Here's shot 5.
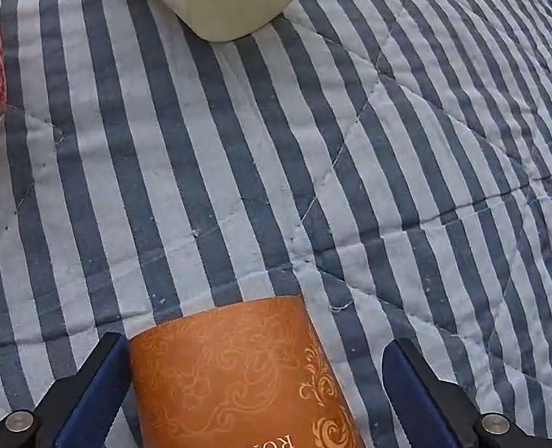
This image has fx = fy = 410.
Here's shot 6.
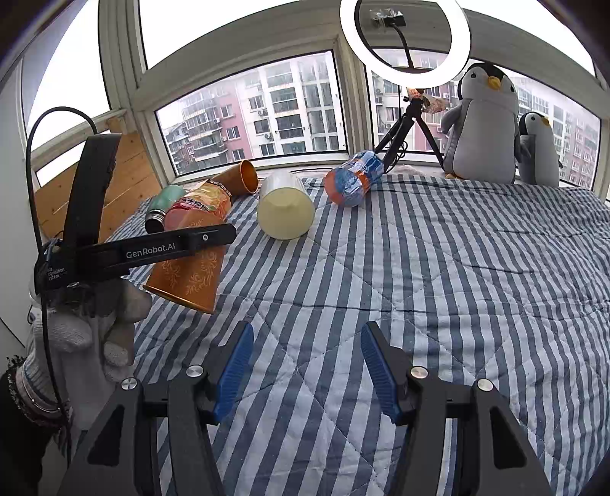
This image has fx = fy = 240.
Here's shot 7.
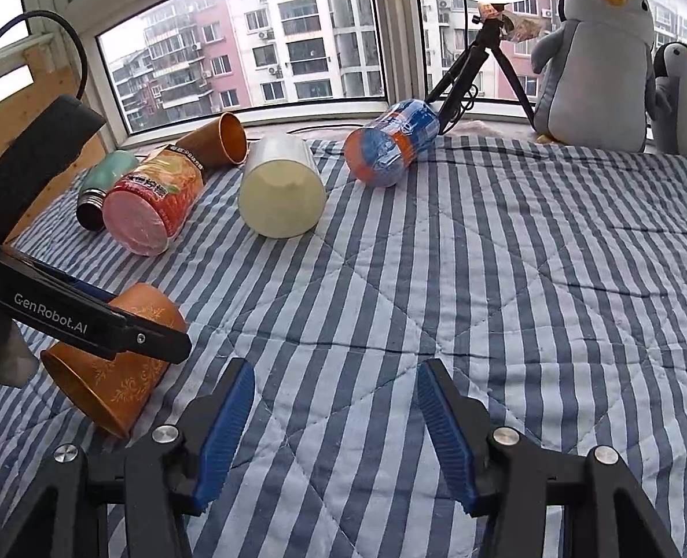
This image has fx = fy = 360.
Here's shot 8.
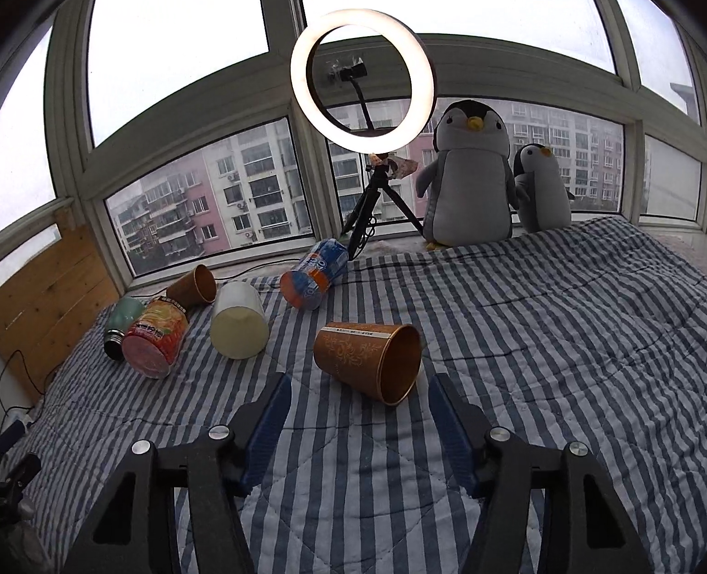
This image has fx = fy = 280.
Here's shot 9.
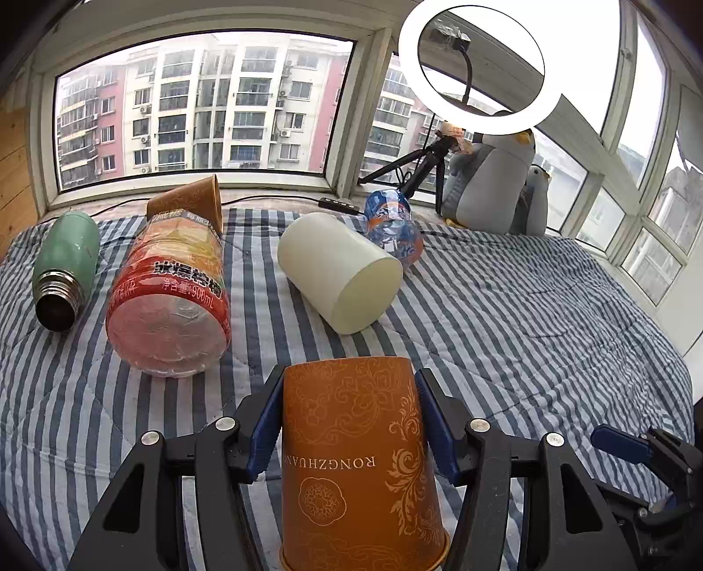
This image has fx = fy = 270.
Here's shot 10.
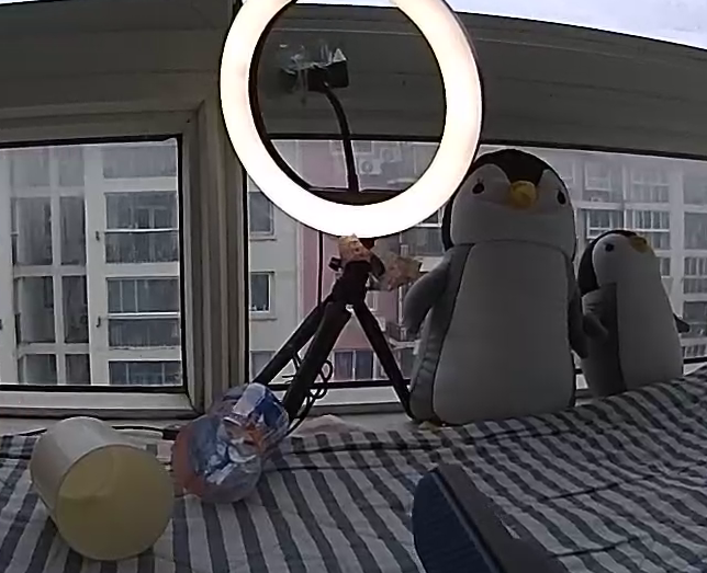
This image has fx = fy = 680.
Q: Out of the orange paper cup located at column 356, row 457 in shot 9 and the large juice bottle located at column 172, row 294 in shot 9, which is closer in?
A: the orange paper cup
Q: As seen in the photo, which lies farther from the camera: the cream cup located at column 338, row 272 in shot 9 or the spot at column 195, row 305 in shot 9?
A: the cream cup located at column 338, row 272 in shot 9
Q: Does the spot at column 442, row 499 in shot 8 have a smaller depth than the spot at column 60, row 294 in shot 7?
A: no
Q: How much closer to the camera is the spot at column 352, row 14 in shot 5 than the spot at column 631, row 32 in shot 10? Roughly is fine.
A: 64 centimetres
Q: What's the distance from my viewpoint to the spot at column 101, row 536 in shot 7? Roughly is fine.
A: 5 centimetres
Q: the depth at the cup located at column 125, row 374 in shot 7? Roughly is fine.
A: 17 centimetres
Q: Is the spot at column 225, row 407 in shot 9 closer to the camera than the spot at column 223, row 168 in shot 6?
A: yes
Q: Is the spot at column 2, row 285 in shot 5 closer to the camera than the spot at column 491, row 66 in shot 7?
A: yes
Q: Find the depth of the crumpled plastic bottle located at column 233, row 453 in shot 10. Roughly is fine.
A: 45 centimetres
